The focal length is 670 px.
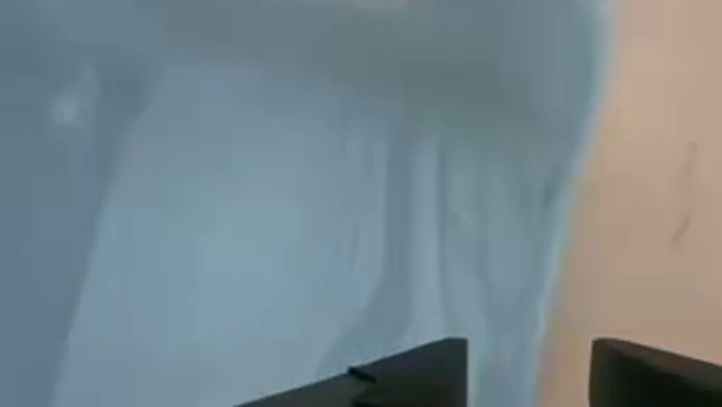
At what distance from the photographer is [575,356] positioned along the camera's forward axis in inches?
6.42

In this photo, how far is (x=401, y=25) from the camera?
19.6 cm

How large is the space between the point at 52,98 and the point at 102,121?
18 mm

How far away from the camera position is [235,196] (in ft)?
0.64

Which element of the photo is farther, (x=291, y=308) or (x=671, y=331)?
(x=291, y=308)

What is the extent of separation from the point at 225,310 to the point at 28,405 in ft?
0.20

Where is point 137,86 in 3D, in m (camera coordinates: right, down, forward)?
(-0.063, -0.033, 0.211)

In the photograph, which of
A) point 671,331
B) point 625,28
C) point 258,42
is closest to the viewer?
point 671,331

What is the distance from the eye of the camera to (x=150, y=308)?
19.4 centimetres

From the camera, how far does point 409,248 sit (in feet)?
0.59

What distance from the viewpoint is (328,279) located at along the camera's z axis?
184 mm

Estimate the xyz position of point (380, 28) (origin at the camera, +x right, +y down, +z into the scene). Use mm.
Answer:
(6, -50, 198)

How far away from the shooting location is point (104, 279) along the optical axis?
199 millimetres

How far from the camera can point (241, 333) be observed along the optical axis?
18.6cm

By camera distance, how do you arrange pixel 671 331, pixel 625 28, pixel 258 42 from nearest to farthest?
pixel 671 331, pixel 625 28, pixel 258 42

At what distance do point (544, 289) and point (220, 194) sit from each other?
0.306 feet

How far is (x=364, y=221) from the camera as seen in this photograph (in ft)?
0.61

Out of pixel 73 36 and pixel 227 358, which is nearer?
pixel 227 358

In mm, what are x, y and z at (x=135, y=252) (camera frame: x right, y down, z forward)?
(-61, 14, 199)

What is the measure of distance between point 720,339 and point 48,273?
18.4 cm

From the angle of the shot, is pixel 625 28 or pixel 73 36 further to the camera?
pixel 73 36

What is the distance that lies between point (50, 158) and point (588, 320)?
160 millimetres

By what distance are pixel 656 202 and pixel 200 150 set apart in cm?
12.7
